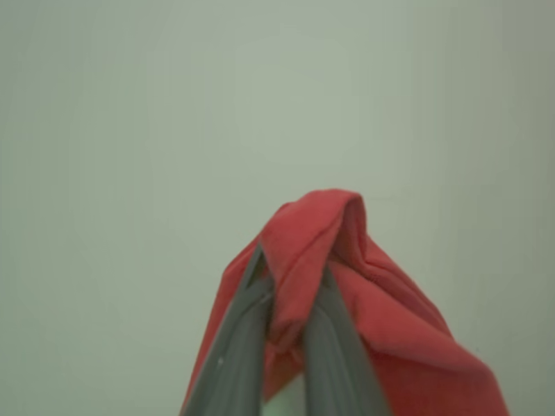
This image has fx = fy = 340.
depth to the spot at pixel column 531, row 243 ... 74.5 cm
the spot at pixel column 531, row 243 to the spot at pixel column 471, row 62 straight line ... 42.3 cm
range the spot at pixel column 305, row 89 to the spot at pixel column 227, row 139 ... 15.9 cm
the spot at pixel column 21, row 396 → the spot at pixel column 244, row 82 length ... 47.8 cm
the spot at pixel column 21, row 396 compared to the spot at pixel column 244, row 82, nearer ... the spot at pixel column 21, row 396
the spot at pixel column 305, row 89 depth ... 54.4 cm
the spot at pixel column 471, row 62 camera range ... 71.0 cm
